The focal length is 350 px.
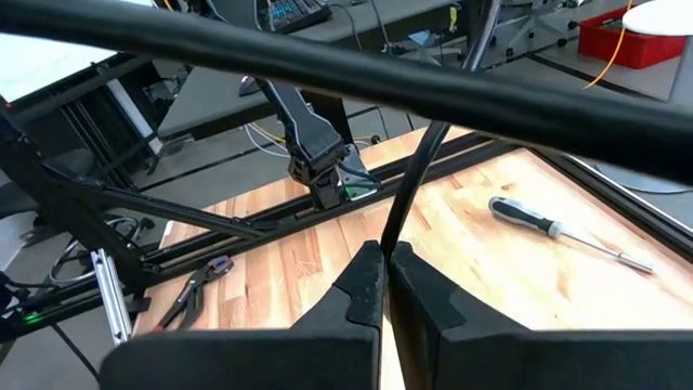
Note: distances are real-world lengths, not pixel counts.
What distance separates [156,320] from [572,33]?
11.197ft

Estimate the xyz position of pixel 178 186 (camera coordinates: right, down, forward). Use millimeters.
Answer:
(-1280, -65, 2546)

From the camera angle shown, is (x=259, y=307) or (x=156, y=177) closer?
(x=259, y=307)

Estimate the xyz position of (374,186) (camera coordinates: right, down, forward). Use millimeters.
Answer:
(37, -16, 620)

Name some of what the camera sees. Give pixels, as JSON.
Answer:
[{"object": "cord", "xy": [388, 231]}]

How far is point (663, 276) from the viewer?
0.386 metres

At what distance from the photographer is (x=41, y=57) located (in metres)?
2.005

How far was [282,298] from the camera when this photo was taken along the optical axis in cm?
50.9

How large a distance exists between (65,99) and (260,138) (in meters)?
1.227

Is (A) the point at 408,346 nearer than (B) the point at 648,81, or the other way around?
(A) the point at 408,346

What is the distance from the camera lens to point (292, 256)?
571mm

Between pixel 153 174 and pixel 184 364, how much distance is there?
3.212 metres

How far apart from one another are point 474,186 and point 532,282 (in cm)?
20.1

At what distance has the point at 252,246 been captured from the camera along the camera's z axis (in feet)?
2.001

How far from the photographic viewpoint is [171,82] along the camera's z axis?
10.472 feet

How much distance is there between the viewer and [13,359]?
64.85 inches

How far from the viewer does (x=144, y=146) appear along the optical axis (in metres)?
2.818

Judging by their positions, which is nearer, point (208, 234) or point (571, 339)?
point (571, 339)
